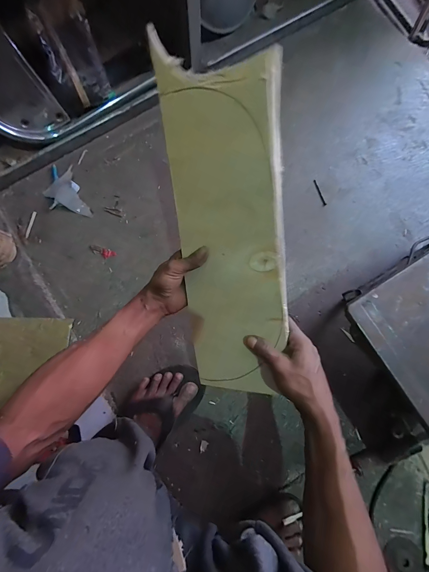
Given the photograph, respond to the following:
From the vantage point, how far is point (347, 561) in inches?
10.54

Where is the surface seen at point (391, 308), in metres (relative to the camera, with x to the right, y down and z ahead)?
(0.250, 0.032, 0.373)

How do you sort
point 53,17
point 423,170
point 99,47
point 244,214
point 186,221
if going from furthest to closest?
point 423,170, point 99,47, point 53,17, point 186,221, point 244,214

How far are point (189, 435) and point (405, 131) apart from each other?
36.78 inches

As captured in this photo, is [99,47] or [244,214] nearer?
[244,214]

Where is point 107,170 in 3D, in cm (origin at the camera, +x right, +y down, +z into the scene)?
(-27.2, -29.2, 66.8)

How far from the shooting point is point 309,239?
25.23 inches

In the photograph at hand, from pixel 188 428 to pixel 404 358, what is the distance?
1.386 feet

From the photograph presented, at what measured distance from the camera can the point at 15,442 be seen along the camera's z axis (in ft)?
0.961

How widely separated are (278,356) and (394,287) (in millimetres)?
194

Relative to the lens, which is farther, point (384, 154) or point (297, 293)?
point (384, 154)

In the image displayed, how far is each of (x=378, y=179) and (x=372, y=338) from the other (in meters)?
0.512

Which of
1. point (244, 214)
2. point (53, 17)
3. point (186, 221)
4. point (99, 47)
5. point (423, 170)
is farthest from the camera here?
point (423, 170)

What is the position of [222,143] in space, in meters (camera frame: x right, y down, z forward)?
(0.010, -0.189, 0.350)

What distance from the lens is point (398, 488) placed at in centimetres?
54.2

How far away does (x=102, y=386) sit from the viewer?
1.196 feet

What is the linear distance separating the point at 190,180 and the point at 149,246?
0.274m

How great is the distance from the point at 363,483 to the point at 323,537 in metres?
0.335

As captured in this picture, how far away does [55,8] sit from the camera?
0.520 meters

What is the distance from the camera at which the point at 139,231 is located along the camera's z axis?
24.89 inches

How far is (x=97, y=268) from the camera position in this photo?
0.619m

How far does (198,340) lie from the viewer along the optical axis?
17.49 inches

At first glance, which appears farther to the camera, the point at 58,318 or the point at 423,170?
the point at 423,170
